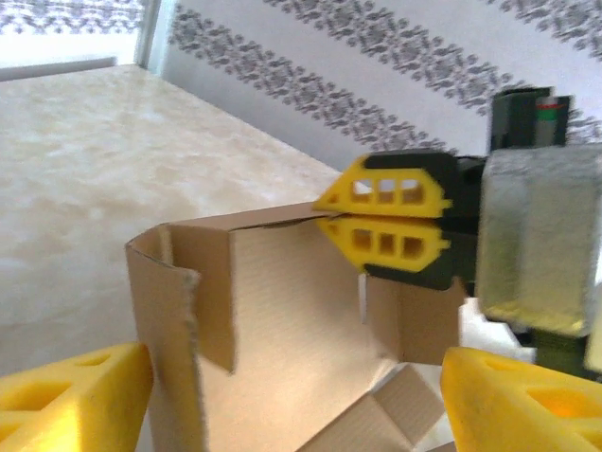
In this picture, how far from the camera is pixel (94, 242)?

That's 28.8 centimeters.

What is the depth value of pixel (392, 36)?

It's roughly 58.2 centimeters from the lens.

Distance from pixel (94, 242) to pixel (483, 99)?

~58.3 centimeters

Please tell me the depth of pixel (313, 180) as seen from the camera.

I'd say 54.9 centimeters.

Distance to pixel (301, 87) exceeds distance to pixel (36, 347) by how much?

Depth difference is 44.0 centimeters.

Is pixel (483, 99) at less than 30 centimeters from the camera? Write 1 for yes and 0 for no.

0

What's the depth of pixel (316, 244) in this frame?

Pixel (316, 244) sits about 22.4 centimeters away.

